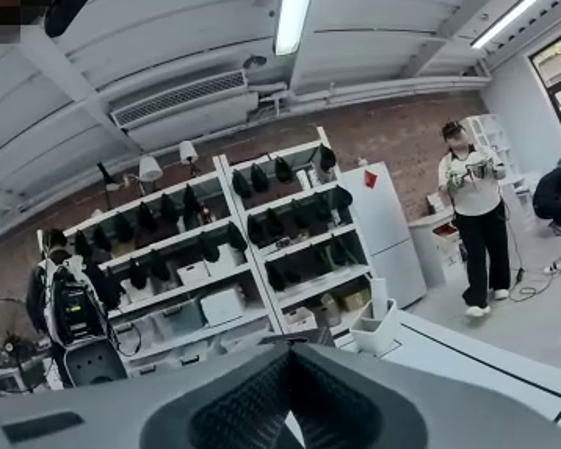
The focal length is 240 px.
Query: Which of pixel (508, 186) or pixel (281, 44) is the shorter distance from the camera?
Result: pixel (281, 44)
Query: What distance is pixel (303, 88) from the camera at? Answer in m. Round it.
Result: 2.7
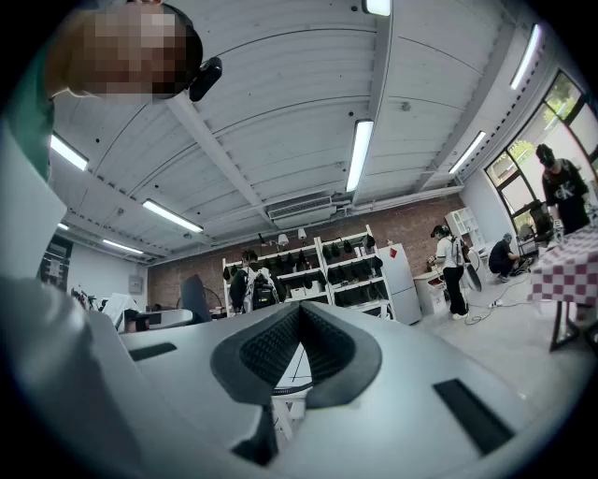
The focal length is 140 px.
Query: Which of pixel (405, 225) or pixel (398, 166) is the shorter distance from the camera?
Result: pixel (398, 166)
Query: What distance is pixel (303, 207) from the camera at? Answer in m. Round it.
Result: 2.6
